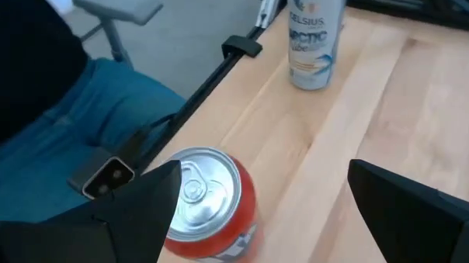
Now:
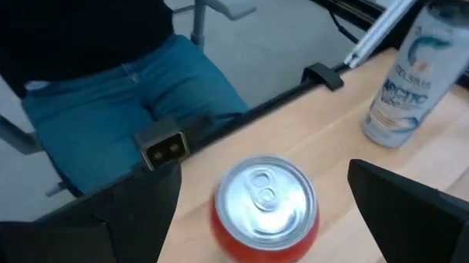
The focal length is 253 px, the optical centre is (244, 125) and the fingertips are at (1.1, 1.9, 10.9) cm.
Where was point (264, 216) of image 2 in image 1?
[195, 208]
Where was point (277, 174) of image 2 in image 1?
[199, 162]
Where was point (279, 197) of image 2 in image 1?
[205, 184]
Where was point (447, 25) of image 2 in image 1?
out of view
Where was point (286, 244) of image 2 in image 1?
[223, 223]
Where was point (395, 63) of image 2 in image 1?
[289, 12]
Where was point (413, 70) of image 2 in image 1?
[305, 13]
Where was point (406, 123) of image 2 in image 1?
[321, 62]
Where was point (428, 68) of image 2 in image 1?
[316, 6]
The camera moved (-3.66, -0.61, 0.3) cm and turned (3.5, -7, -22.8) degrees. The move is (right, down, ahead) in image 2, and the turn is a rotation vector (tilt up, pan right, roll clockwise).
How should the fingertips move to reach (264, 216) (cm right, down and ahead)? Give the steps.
In image 1: (195, 208)
Lens distortion: small
With the camera's turn undone = (195, 208) rotated by (-3.5, 7, 22.8) degrees = (194, 203)
Parallax in x = 194 − 264 = -70 px
Pixels from centre = 194 − 244 = -50 px
Depth = (focal length × move right − pixels from centre × move ahead) ÷ parallax = (253 × (-3.66) − (-50) × 0.3) ÷ (-70) = (-925.98 − (-15)) ÷ (-70) = -910.98 ÷ (-70) = 13.0 cm
Right of the camera = (x − centre x) × depth ÷ focal length = (264 − 244) × 13.0 ÷ 253 = 1.0 cm
Down from the camera = (y − centre y) × depth ÷ focal length = (216 − 125) × 13.0 ÷ 253 = 4.7 cm
From the fingertips = (right, down, depth) − fingertips = (1.0, 4.7, 13.0) − (1.1, 1.9, 10.9) = (-0.1, 2.8, 2.1) cm
Would closing now pinch that exact spot? no
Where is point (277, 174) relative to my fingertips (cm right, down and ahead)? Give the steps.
In image 1: (199, 162)
Lens distortion: small
With the camera's turn undone = (199, 162) rotated by (-3.5, 7, 22.8) degrees = (216, 163)
Parallax in x = 216 − 277 = -61 px
Pixels from centre = 216 − 244 = -28 px
Depth = (focal length × move right − pixels from centre × move ahead) ÷ parallax = (253 × (-3.66) − (-28) × 0.3) ÷ (-61) = (-925.98 − (-8.4)) ÷ (-61) = -917.58 ÷ (-61) = 15.0 cm
Right of the camera = (x − centre x) × depth ÷ focal length = (277 − 244) × 15.0 ÷ 253 = 2.0 cm
Down from the camera = (y − centre y) × depth ÷ focal length = (174 − 125) × 15.0 ÷ 253 = 2.9 cm
From the fingertips = (right, down, depth) − fingertips = (2.0, 2.9, 15.0) − (1.1, 1.9, 10.9) = (0.9, 1.0, 4.1) cm
Would closing now pinch that exact spot? no
